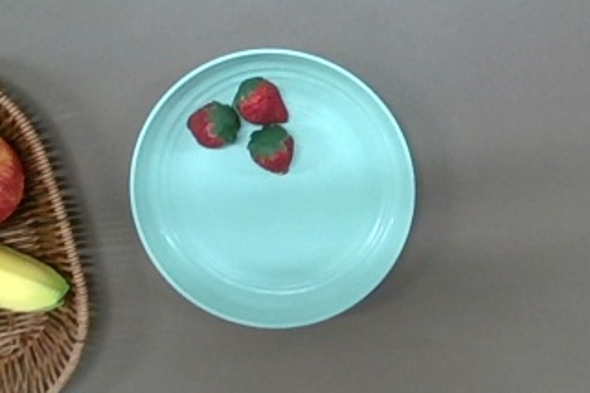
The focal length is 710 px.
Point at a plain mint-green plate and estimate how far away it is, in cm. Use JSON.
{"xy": [269, 248], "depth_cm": 51.9}
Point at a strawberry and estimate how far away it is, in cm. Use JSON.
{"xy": [260, 105], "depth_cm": 47.9}
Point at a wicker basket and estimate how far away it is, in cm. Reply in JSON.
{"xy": [19, 359], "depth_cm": 53.2}
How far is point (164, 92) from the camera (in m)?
0.51
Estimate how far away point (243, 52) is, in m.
0.47
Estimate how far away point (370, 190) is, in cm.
50.8
